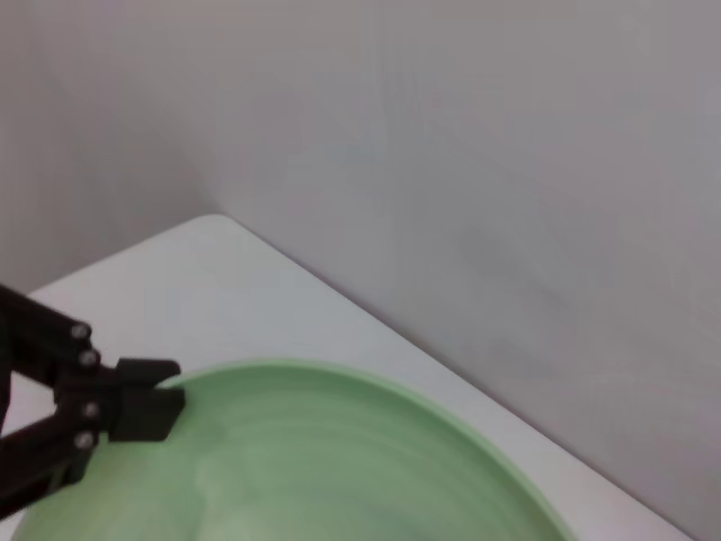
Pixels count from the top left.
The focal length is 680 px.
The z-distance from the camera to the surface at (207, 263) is 663 millimetres.
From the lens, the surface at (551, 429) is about 475 millimetres away.
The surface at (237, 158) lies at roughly 617 millimetres from the camera.
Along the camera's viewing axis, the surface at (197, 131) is 648 millimetres out.
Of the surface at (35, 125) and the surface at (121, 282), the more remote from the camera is the surface at (35, 125).
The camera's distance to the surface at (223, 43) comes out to 527 millimetres.
